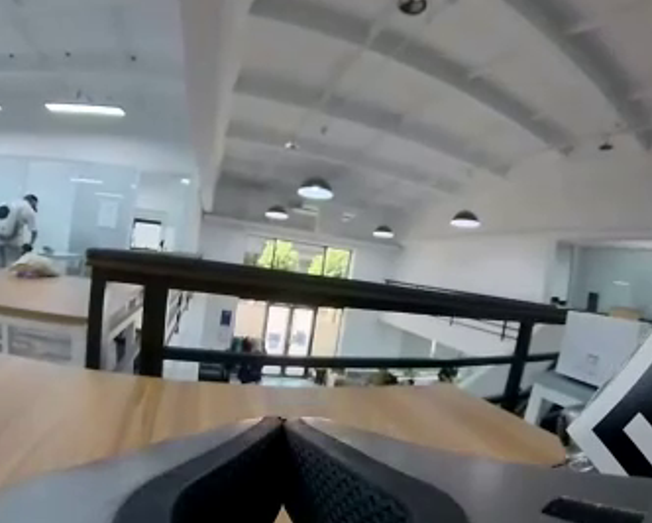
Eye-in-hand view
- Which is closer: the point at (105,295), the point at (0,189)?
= point at (105,295)
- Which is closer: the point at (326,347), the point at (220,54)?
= point at (220,54)
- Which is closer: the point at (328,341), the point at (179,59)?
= point at (179,59)
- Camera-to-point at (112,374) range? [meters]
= 0.50
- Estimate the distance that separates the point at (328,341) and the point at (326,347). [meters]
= 0.13
